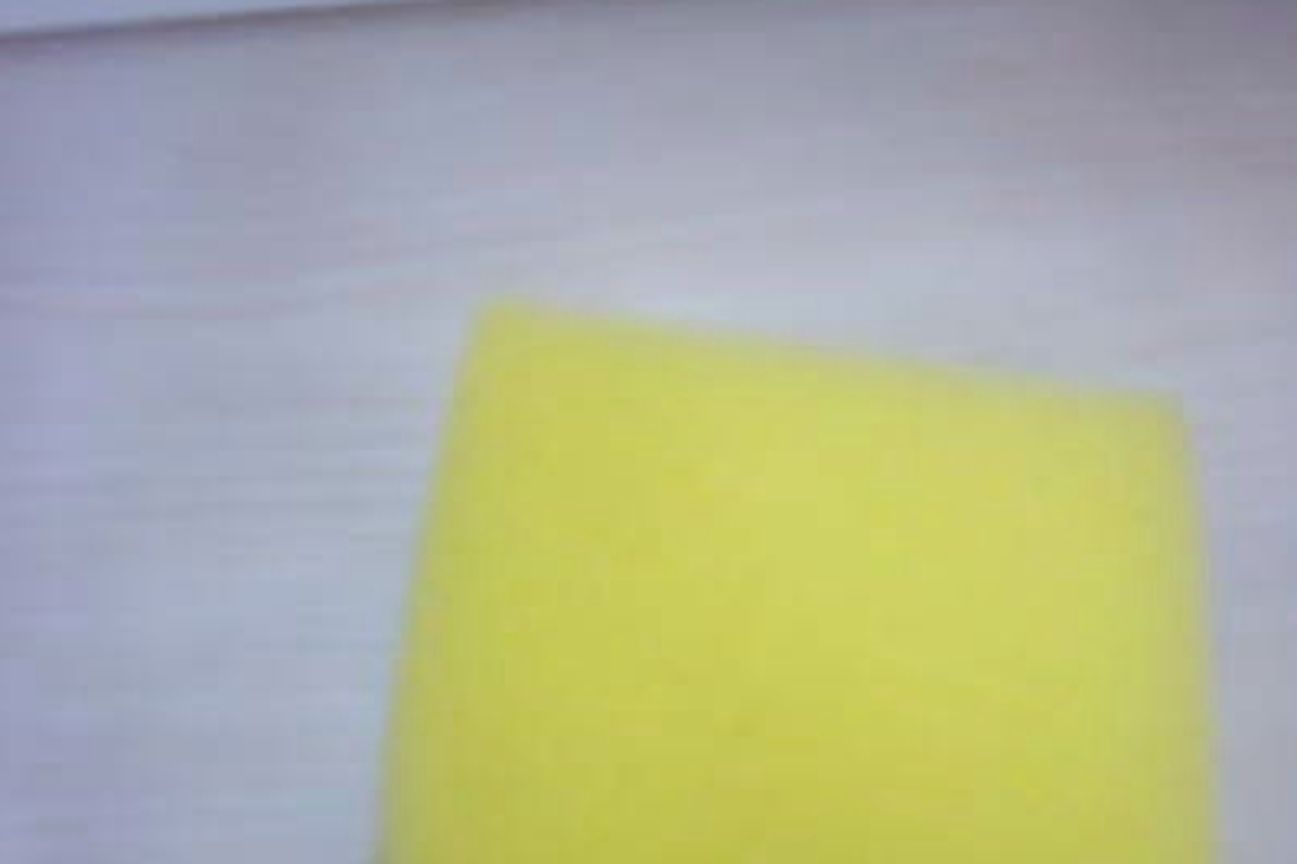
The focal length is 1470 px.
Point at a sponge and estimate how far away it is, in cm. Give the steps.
Location: (796, 819)
Endpoints: (386, 810), (1210, 810)
Size in the image = 1210 - 386 = 824 px
Actual size: about 7.9 cm
Depth = focal length * actual size / size in the image = 1470 * 7.9 / 824 = 14.1 cm
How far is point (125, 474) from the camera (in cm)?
15.6
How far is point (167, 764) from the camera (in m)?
0.139
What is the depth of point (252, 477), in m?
0.157
